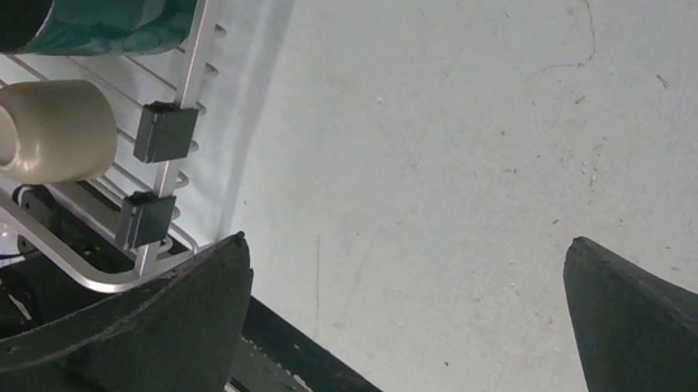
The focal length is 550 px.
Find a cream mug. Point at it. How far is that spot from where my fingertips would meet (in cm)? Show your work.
Where the fingertips would meet: pixel (406, 247), depth ≈ 14.9 cm
Cream mug: pixel (46, 122), depth ≈ 31.7 cm
Ahead = object depth - fingertip depth = 31.7 - 14.9 = 16.8 cm
Right of the fingertips ≈ -21.2 cm
Down from the fingertips ≈ -5.4 cm
Distance = sqrt(ahead^2 + right^2 + down^2) = sqrt(16.8^2 + (-21.2)^2 + (-5.4)^2) = 27.6 cm
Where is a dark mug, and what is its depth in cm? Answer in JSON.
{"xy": [103, 0], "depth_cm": 24.4}
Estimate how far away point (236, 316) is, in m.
0.138
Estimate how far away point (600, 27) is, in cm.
25.5
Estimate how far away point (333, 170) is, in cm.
33.8
